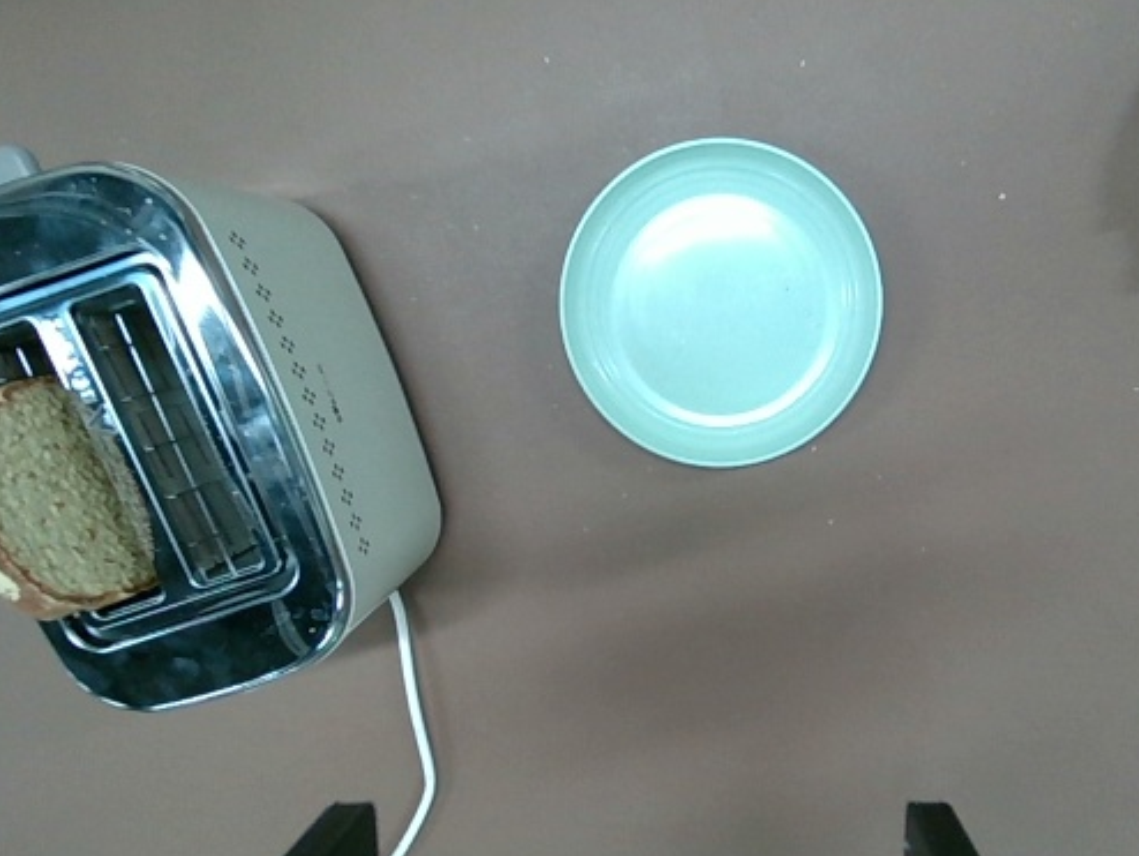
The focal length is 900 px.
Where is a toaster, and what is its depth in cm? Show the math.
Position in the image: (204, 321)
Edge pixels: (99, 164), (281, 675)
Size in pixels = √((281 − 99)² + (675 − 164)²) = 542 px
Real size ≈ 24.4 cm
Depth = focal length × real size ÷ size in pixels = 900 × 24.4 ÷ 542 = 40.5 cm
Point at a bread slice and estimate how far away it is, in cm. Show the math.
Position in the image: (51, 508)
Edge pixels: (5, 387), (80, 610)
Size in pixels = √((80 − 5)² + (610 − 387)²) = 235 px
Real size ≈ 10.4 cm
Depth = focal length × real size ÷ size in pixels = 900 × 10.4 ÷ 235 = 39.8 cm
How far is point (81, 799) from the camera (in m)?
0.65
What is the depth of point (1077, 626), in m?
0.62
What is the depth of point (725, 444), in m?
0.58
